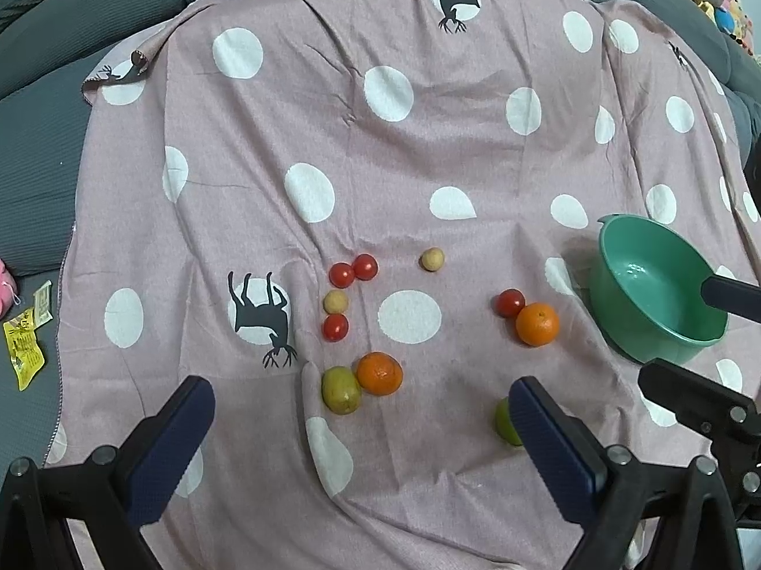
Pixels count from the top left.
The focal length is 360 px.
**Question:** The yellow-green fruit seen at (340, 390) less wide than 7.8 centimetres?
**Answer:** Yep

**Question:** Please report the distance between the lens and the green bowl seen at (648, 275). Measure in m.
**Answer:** Looks like 0.382 metres.

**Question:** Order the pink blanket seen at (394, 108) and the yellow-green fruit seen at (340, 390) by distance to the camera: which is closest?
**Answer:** the yellow-green fruit

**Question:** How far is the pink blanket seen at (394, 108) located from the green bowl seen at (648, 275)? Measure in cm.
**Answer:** Just about 41.6 centimetres.

